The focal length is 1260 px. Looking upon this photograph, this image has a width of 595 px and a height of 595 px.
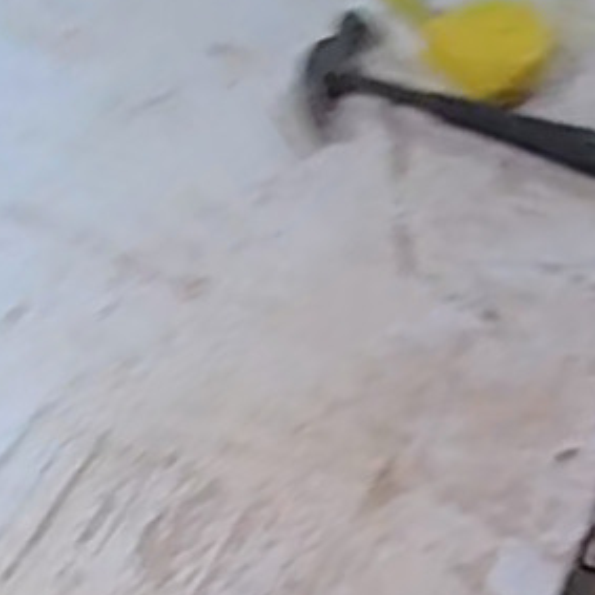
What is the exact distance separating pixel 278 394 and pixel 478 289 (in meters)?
0.143

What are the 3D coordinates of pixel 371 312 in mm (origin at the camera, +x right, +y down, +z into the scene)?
(44, 9, 764)

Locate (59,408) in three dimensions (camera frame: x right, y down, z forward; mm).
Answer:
(-137, 64, 718)

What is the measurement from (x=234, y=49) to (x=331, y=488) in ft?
1.144

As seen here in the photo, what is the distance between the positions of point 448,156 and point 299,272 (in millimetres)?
146

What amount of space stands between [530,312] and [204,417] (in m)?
0.208

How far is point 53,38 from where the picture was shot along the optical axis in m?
0.913

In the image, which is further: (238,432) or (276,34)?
(276,34)

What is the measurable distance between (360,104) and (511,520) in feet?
1.063

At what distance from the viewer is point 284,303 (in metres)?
0.766

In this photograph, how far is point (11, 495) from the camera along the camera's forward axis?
687 mm

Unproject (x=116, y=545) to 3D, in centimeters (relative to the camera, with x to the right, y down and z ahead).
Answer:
(-9.8, 13.5, 67.3)

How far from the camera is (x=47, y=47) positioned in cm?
90.9

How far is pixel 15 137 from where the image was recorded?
85.6 cm

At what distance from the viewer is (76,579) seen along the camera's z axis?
0.659 meters

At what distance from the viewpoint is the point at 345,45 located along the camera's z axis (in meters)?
0.902

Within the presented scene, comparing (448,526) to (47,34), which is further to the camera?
(47,34)

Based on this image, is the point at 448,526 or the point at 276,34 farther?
the point at 276,34

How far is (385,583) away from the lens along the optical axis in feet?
2.190

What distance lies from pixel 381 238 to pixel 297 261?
5.8 cm

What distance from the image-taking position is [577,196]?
84.5cm
